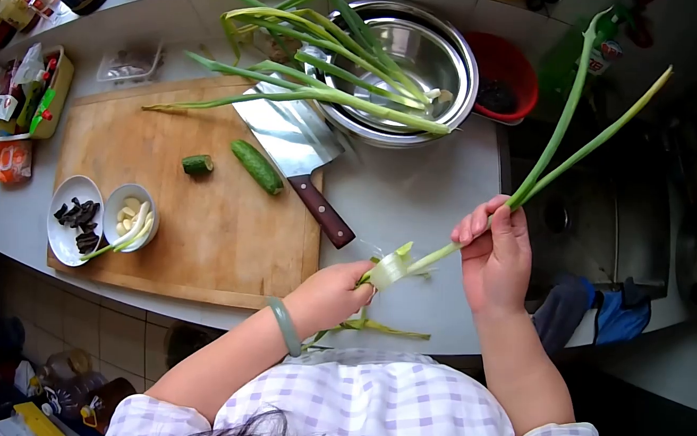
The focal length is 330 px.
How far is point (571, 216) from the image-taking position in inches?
29.06

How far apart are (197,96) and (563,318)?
76.7cm

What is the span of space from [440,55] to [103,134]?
652mm

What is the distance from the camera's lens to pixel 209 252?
19.05 inches

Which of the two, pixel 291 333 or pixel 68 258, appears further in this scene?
pixel 68 258

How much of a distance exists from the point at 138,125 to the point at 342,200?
408 millimetres

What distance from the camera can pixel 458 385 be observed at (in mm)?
274

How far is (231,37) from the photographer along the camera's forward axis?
1.503 ft

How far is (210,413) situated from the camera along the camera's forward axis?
10.64 inches

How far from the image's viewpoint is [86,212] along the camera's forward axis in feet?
1.529

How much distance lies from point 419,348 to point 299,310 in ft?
0.843

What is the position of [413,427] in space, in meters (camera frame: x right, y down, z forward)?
(0.061, 0.174, 0.230)

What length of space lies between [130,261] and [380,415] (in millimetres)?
478

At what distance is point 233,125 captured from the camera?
0.501 m

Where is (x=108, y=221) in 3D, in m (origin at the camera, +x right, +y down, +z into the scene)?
(-0.401, 0.012, 0.442)

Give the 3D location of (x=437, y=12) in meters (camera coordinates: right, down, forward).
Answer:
(0.167, -0.345, 0.469)

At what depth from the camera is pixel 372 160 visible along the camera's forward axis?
0.530 m

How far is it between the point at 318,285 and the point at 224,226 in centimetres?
22.0

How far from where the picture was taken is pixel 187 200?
494 mm
